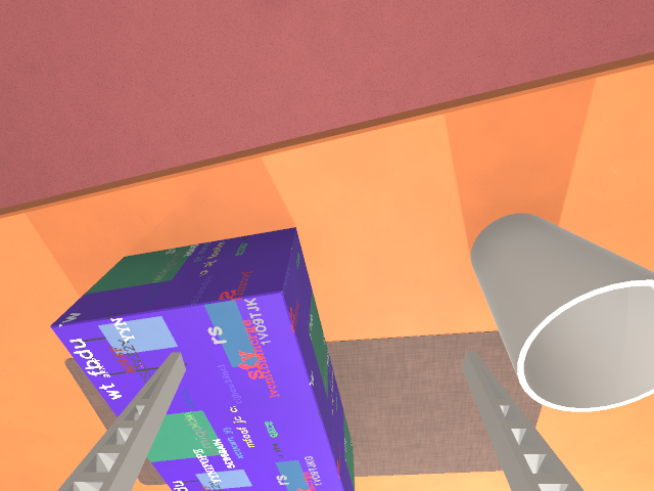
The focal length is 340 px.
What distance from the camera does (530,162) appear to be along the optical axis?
0.716 ft

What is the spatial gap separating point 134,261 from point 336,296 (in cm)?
14.9

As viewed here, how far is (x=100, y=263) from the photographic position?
0.259 m

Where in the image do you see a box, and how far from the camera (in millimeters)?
(235, 361), 197 millimeters

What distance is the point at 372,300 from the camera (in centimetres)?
27.1

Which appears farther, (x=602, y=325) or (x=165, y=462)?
(x=165, y=462)

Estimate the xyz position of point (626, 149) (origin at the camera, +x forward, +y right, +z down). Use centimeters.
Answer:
(21.4, 18.7, -6.0)

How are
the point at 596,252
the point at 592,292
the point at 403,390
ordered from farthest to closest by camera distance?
the point at 403,390 > the point at 596,252 > the point at 592,292

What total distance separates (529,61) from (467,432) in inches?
37.11

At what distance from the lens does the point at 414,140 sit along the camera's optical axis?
21.3 cm

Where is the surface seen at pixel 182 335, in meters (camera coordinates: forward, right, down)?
(0.188, -0.079, 0.049)

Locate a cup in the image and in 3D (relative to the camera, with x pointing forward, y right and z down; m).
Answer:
[582,338], at (0.206, 0.154, 0.056)

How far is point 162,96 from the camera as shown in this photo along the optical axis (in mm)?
945

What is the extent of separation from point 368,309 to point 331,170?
117 mm

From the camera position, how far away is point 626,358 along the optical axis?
185 millimetres

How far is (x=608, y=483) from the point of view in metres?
0.388

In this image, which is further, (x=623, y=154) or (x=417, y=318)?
(x=417, y=318)

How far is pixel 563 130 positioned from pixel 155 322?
0.860 feet

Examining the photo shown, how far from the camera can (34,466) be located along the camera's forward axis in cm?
38.9
